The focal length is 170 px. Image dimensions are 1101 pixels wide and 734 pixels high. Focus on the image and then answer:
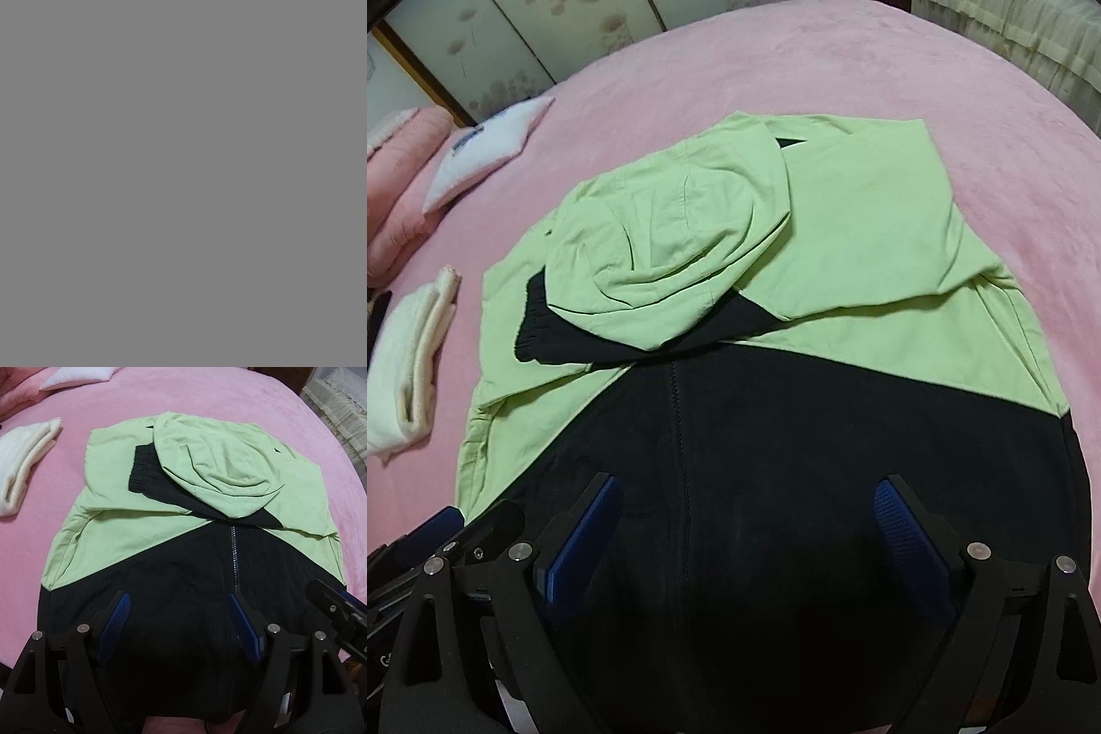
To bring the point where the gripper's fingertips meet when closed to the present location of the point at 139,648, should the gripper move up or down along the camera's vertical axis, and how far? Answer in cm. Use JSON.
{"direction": "down", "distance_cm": 9.2}

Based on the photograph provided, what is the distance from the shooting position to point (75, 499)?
26.0cm

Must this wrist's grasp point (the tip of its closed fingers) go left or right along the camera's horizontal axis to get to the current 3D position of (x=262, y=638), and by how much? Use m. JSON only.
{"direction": "right", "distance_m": 0.040}

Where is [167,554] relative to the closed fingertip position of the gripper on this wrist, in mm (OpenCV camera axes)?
(-20, -28, 101)

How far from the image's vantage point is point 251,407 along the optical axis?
1.329 ft

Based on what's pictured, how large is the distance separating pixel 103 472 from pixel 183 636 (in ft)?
0.933

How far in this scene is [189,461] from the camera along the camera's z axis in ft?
0.891

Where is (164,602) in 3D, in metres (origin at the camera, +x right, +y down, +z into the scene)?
(-0.024, 0.067, 0.214)

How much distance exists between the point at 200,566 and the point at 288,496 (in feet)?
0.716

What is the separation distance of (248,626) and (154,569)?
16.2 cm

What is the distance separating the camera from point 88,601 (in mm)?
201

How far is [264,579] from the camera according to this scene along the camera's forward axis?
0.231 meters

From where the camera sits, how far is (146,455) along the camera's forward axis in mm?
274

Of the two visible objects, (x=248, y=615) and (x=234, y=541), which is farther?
(x=234, y=541)

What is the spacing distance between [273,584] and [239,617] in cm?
16.9

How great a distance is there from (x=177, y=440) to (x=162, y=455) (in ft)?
0.188

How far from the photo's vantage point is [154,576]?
222 mm

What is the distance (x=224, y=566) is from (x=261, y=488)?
14.9 cm

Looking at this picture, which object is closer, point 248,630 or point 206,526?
point 248,630

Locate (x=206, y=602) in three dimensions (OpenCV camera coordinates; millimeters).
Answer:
(30, 67, 218)

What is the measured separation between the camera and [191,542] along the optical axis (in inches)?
9.39

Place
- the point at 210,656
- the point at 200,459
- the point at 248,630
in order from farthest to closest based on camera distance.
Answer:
the point at 200,459 > the point at 210,656 > the point at 248,630

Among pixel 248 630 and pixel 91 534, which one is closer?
pixel 248 630

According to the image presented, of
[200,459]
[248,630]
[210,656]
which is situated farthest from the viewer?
[200,459]

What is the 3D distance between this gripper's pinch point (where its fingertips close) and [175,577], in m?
0.094

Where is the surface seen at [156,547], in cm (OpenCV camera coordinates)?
(-3.6, -0.4, 23.2)

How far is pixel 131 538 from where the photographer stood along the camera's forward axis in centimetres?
23.0
